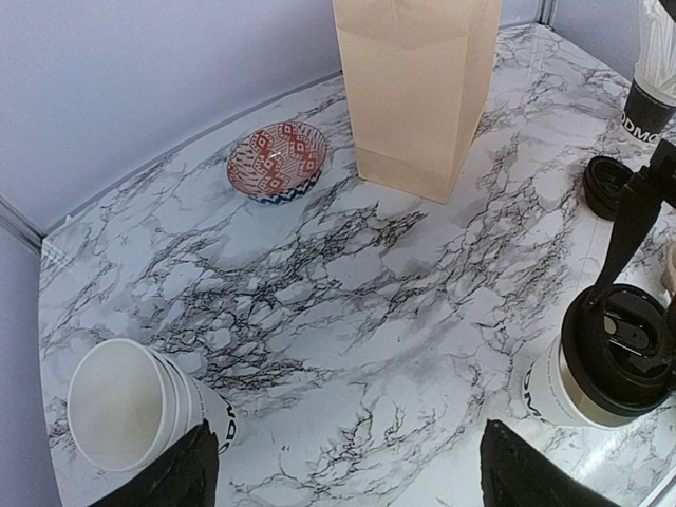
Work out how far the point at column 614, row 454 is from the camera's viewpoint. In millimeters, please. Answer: Depth: 229 millimeters.
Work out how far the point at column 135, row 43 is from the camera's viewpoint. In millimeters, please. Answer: Depth: 380 millimeters.
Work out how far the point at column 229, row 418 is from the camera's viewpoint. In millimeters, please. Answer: Depth: 275 millimeters.
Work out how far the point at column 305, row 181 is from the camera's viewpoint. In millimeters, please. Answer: Depth: 362 millimeters.
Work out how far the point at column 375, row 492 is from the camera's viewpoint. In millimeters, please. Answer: Depth: 257 millimeters.
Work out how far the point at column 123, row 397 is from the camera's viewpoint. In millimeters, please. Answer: Depth: 203 millimeters.
